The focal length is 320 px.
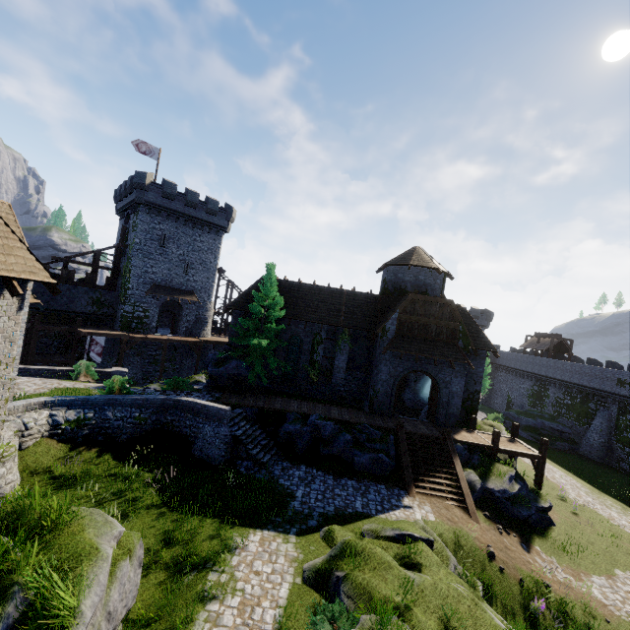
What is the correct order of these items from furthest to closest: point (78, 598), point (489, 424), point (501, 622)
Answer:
point (489, 424)
point (501, 622)
point (78, 598)

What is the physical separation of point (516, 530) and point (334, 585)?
13.2 meters

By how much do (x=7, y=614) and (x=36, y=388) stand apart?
15608 mm

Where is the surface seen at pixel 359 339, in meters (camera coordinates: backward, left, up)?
(-25.83, -3.67, -1.98)

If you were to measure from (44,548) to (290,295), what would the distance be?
855 inches

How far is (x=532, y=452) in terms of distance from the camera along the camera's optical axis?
20.0 metres

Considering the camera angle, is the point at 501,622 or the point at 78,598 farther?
the point at 501,622

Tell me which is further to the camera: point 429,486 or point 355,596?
point 429,486

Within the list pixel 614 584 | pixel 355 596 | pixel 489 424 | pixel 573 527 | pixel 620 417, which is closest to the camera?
pixel 355 596

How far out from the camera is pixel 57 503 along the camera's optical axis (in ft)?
23.1

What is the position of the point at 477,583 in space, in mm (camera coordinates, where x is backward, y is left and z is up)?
(-11297, -5843, -9620)

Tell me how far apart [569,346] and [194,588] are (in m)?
55.5

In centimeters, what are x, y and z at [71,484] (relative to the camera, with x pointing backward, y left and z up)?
(-1260, 975, -679)

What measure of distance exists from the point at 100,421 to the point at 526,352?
215ft

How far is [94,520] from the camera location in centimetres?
747

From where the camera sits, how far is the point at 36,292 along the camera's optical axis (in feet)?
99.0

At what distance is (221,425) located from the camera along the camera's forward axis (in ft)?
55.0

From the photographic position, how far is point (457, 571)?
37.6 ft

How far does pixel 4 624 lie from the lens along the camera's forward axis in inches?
205

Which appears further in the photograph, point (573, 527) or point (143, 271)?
point (143, 271)

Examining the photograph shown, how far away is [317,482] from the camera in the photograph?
52.0 ft

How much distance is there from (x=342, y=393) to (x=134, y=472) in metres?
15.3

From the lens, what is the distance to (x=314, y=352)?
25.7m
